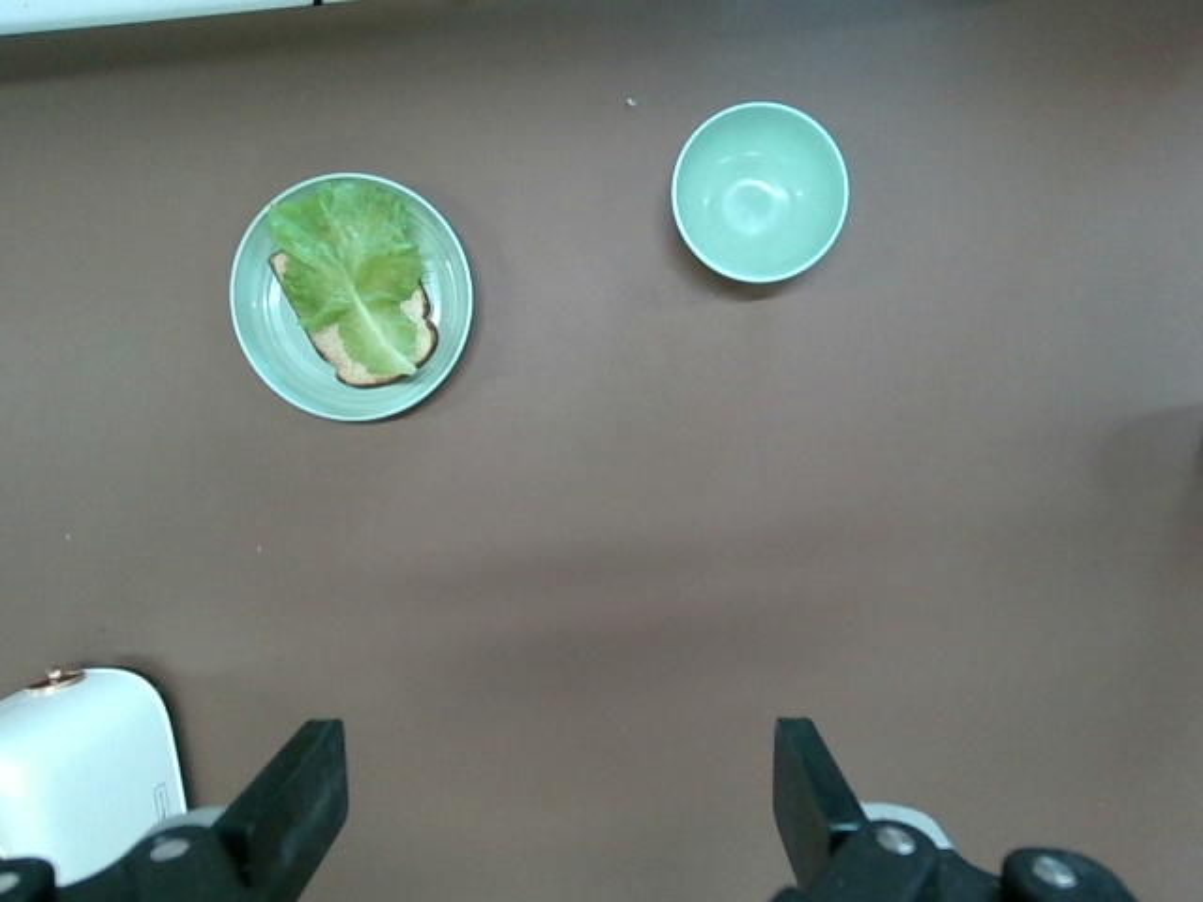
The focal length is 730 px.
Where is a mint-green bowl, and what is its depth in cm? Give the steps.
Position in the image: (762, 173)
Edge pixels: (697, 129), (822, 254)
Apparent span = √((822 − 697)² + (254 − 129)²) = 177 px
Real span ≈ 13.6 cm
Distance = focal length × real span / apparent span = 730 × 13.6 / 177 = 56.1 cm
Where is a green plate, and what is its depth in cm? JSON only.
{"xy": [273, 339], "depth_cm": 60.2}
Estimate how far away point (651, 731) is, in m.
0.640
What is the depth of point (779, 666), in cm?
63.3
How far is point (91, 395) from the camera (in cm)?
62.2
